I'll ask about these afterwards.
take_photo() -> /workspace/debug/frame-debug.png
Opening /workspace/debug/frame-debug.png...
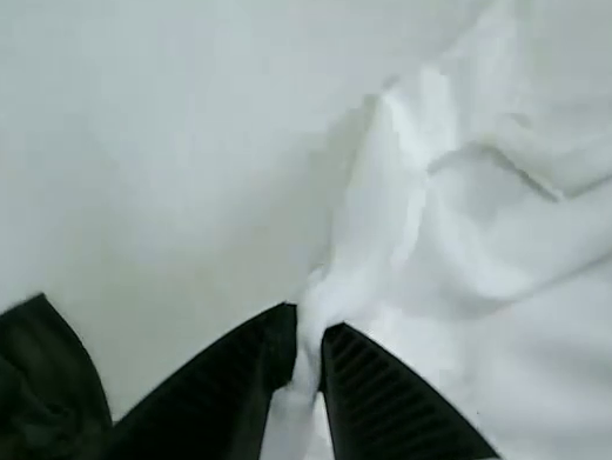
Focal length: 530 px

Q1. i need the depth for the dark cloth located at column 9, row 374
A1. 26.1 centimeters

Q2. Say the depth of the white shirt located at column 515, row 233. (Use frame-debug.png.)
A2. 17.3 centimeters

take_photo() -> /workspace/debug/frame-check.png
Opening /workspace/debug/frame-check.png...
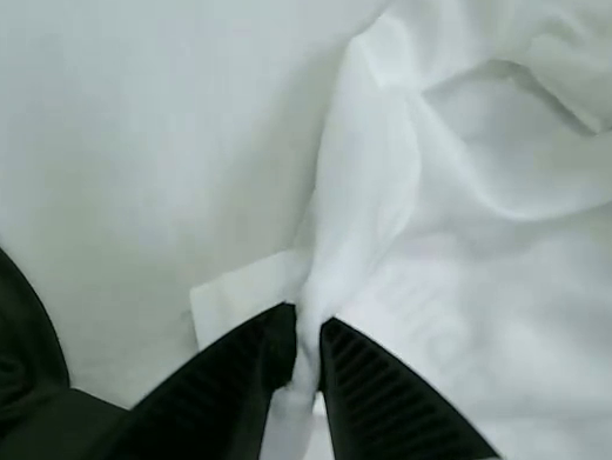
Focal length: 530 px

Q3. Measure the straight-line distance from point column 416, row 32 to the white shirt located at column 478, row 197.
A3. 5.6 centimeters

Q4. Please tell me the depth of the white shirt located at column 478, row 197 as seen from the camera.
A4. 17.0 centimeters

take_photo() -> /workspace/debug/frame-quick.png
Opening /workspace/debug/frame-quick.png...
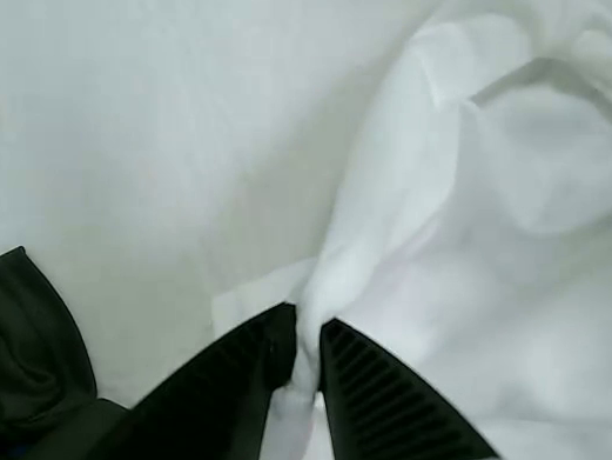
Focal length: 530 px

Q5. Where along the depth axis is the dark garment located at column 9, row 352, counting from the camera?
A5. 24.4 centimeters

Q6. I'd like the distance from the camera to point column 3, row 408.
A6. 22.3 centimeters

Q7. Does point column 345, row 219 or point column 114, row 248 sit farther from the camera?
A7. Point column 114, row 248

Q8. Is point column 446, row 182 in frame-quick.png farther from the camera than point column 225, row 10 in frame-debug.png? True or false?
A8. False

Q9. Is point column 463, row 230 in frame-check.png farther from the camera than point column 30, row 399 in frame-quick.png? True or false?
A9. False

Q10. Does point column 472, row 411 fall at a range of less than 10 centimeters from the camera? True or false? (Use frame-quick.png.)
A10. False

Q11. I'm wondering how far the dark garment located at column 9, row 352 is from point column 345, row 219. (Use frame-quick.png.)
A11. 18.1 centimeters

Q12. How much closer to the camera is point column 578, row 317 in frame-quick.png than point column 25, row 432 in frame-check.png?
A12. 3.5 centimeters

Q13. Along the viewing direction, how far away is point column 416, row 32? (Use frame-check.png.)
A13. 17.1 centimeters

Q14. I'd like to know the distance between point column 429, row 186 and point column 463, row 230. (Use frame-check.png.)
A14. 1.8 centimeters

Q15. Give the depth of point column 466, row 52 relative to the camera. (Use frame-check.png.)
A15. 16.9 centimeters

